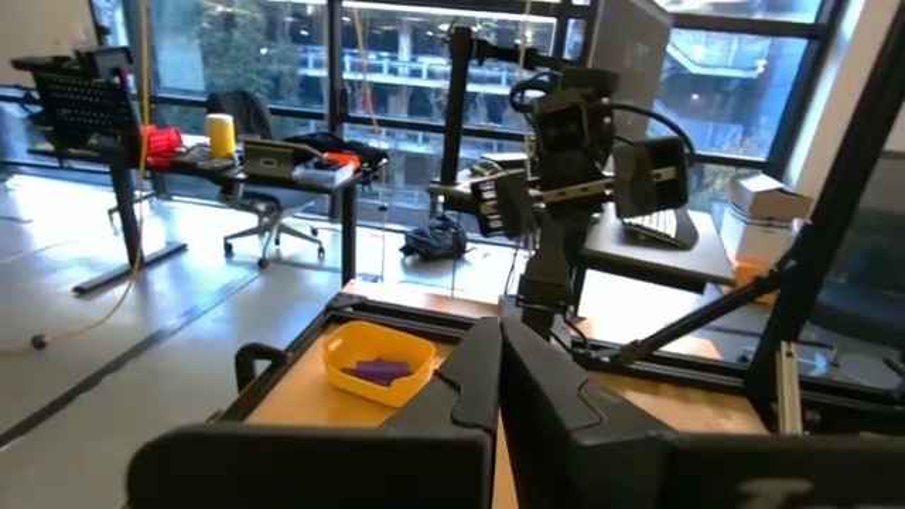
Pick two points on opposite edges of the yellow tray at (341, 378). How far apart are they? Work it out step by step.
Physical span: about 11.3 cm
Opposite edges: (365, 397), (388, 328)
Span in pixels = sqrt((388 - 365)^2 + (397 - 328)^2) = 73 px
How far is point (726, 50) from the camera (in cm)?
297.8
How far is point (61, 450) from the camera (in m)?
1.571
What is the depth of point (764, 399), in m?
0.712
